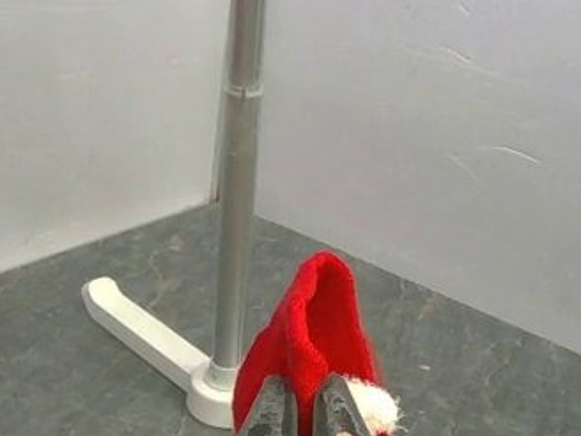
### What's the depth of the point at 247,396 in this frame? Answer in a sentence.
Relative to the camera, the point at 247,396 sits at a depth of 15.8 cm.

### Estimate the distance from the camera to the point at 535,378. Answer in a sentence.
The point at 535,378 is at a depth of 70.7 cm.

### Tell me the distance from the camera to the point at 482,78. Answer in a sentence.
The distance from the camera to the point at 482,78 is 79.7 cm.

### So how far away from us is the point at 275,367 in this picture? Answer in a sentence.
The image puts the point at 275,367 at a depth of 14.7 cm.

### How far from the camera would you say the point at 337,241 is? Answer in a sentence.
Relative to the camera, the point at 337,241 sits at a depth of 94.2 cm.

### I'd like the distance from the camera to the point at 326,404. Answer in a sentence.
The point at 326,404 has a depth from the camera of 12.2 cm.

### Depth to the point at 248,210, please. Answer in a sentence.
Along the camera's viewing axis, the point at 248,210 is 52.4 cm out.

